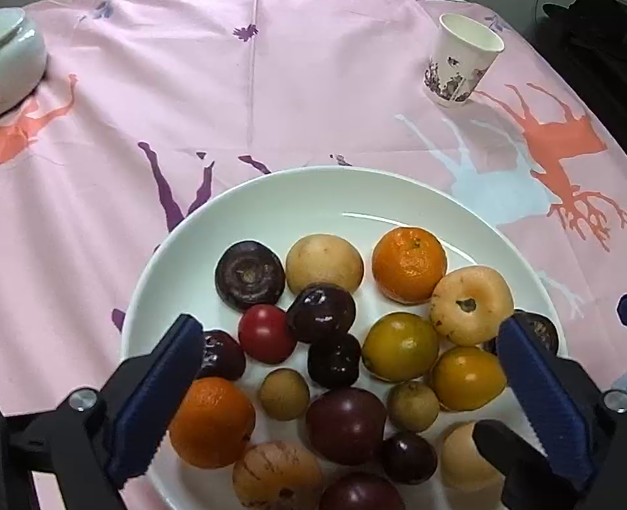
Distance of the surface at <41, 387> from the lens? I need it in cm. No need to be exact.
About 19 centimeters.
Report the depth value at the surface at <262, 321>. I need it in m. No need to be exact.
Close to 0.20 meters.
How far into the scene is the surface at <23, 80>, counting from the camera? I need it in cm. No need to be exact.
31 centimeters.
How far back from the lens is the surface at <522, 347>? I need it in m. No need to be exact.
I'd estimate 0.09 meters.
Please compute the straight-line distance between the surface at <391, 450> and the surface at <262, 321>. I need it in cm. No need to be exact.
Straight line: 9 centimeters.
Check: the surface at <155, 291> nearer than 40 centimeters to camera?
yes
